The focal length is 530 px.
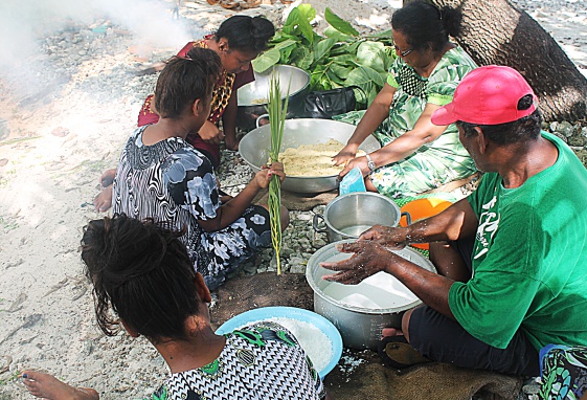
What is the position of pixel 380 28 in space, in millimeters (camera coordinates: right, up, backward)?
(1058, 2086, -6542)

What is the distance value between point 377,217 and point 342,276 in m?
1.16

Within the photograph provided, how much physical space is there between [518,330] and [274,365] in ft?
3.96

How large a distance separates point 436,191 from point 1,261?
2810 millimetres

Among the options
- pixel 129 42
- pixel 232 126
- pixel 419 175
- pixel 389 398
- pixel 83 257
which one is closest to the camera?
pixel 83 257

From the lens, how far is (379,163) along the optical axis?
11.2ft

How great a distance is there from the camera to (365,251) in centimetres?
207

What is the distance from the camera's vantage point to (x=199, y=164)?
8.00 feet

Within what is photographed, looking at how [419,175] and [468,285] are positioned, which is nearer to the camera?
[468,285]

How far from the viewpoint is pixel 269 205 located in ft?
9.36

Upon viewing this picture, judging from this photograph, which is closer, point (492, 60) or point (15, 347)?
point (15, 347)

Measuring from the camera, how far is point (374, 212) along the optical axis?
319 centimetres

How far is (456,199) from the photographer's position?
3.43m

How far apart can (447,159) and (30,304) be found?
2.66m

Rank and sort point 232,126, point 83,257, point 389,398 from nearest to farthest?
point 83,257 < point 389,398 < point 232,126

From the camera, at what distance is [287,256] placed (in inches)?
126

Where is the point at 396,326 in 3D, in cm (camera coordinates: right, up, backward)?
(46, -56, -239)

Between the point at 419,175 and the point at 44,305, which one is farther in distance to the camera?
the point at 419,175

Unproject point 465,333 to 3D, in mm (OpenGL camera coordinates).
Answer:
(700, -544, -2183)

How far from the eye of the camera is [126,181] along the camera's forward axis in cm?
252

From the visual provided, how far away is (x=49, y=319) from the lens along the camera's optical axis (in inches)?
110

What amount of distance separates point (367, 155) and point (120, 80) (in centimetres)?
321

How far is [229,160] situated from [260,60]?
1.12m
